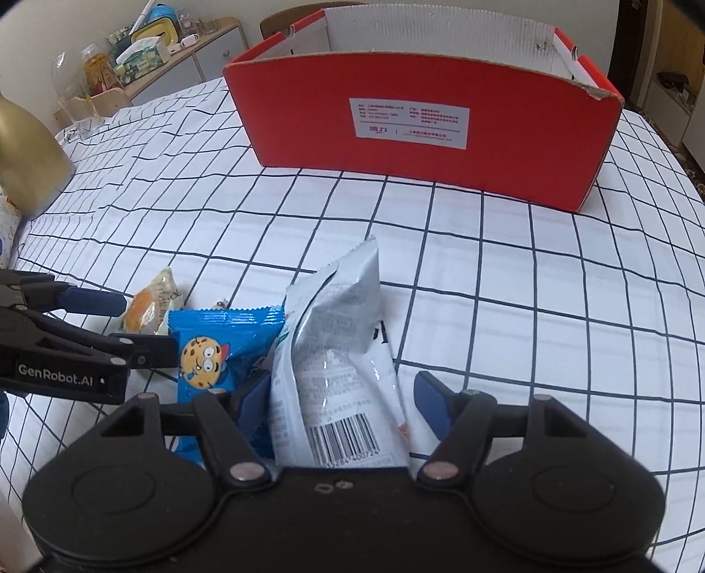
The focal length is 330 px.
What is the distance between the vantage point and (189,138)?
0.353 m

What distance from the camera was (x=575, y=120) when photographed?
0.458 ft

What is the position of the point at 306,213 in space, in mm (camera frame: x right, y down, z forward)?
(-29, -66, 240)

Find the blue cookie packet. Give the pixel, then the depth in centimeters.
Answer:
(220,348), 14.5 centimeters

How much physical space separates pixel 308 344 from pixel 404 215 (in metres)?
0.133

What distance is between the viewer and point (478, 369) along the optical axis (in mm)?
163

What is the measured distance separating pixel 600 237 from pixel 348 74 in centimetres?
21.4

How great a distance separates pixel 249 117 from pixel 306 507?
0.880 ft

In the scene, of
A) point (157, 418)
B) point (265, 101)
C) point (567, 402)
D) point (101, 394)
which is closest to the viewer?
point (157, 418)

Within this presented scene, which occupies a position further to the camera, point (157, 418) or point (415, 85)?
point (415, 85)

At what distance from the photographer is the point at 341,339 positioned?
14.4 centimetres

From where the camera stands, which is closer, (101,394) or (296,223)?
(101,394)

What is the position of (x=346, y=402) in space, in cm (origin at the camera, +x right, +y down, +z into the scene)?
(0.0, 4.0, 12.4)

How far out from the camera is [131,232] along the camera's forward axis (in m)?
0.273

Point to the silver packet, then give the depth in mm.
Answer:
(339,353), 141 mm

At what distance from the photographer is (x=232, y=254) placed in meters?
0.232

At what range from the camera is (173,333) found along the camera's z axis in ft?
0.518

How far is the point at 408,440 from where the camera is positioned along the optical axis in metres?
0.146

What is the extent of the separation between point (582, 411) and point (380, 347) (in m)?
0.122
